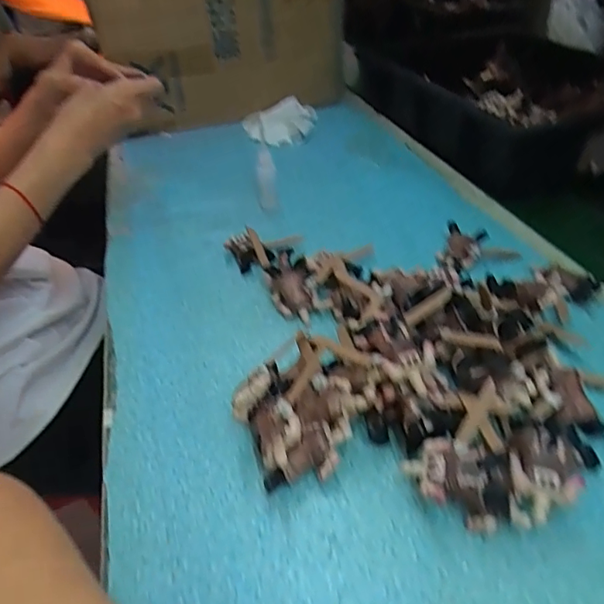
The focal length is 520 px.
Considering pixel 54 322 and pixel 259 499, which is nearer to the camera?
pixel 259 499

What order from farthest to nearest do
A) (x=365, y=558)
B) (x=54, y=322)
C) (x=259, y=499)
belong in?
1. (x=54, y=322)
2. (x=259, y=499)
3. (x=365, y=558)

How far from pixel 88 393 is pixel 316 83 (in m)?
0.683

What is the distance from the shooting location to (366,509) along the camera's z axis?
0.314 meters

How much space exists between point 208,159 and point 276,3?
8.63 inches

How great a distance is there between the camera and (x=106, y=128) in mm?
555

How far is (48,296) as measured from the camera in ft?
2.108

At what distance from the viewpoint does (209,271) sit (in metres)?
0.528

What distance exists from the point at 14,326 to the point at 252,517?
396mm

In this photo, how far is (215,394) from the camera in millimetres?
397

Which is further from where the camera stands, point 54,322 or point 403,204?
point 403,204

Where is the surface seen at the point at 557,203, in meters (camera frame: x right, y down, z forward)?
(0.329, -0.127, 0.665)

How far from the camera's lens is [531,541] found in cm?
29.1

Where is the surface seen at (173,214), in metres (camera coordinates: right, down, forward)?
(-0.155, -0.105, 0.625)

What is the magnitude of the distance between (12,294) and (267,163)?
326 millimetres

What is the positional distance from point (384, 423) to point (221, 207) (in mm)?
358

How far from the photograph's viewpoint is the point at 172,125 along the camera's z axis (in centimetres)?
86.8

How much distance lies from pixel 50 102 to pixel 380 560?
0.616 meters

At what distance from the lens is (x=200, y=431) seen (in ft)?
1.211

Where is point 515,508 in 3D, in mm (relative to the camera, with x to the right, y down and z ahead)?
(118, 114, 286)

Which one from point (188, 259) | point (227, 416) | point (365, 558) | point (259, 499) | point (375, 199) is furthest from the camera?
point (375, 199)

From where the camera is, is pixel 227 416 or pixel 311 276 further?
pixel 311 276

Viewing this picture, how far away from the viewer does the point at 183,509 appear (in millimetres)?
321
